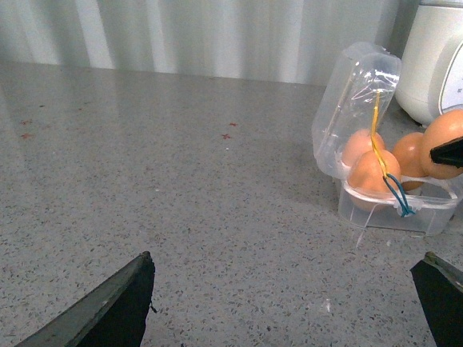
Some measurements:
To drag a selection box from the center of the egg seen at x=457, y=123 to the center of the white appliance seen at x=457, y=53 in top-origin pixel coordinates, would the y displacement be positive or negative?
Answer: negative
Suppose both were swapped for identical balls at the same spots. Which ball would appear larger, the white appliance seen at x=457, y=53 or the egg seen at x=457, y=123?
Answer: the egg
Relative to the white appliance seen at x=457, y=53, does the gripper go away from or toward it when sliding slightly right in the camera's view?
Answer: toward
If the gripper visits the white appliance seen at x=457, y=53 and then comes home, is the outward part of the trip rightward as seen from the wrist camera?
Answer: yes
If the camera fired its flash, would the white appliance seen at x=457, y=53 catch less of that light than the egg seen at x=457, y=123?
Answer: yes
